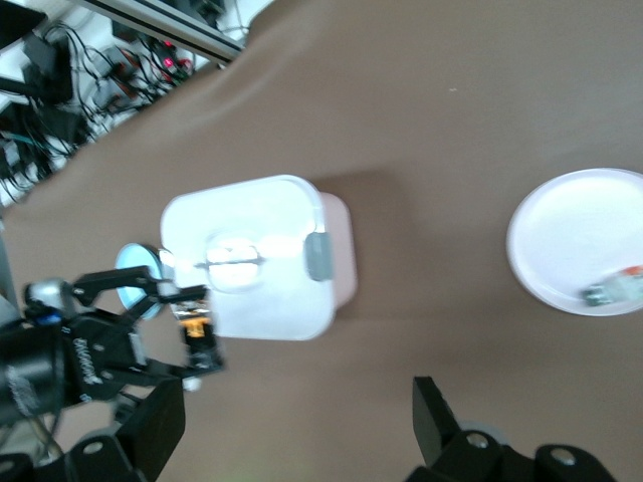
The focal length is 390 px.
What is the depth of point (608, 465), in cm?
50.7
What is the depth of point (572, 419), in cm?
52.4
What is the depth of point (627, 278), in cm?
45.7
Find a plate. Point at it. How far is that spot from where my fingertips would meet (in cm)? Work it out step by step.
Where the fingertips would meet: at (298, 384), depth ~ 16.4 cm
Plate: at (575, 233), depth ~ 50.1 cm
Forward = object depth - fingertip depth = 50.1 - 16.4 = 33.7 cm
Right of the fingertips ~ 33.7 cm
Down from the fingertips ~ -7.2 cm
Distance = sqrt(forward**2 + right**2 + down**2) = sqrt(33.7**2 + 33.7**2 + (-7.2)**2) = 48.2 cm
